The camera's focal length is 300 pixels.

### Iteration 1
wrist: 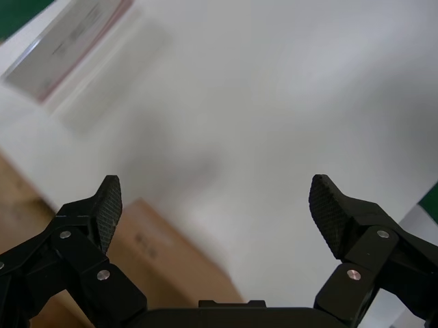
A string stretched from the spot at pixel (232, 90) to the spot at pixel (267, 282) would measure 0.268 m.

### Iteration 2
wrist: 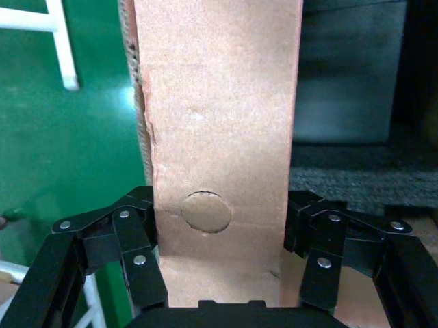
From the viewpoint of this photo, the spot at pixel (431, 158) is 0.359 m away.

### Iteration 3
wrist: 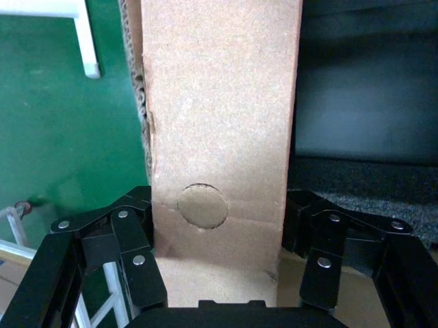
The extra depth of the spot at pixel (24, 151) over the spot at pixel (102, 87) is 0.334 m.
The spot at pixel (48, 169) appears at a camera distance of 1.468 m.
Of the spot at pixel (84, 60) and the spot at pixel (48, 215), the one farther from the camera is the spot at pixel (48, 215).
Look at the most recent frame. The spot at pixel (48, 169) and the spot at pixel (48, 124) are 0.277 m apart.
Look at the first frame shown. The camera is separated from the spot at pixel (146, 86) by 0.400 m.
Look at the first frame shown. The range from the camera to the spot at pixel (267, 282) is 0.402 m.
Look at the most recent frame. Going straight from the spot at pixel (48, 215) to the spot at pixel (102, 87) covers 0.973 m.
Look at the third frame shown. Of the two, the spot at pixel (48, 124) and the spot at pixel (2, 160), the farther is the spot at pixel (2, 160).
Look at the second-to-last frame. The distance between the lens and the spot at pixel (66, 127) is 1.228 m.
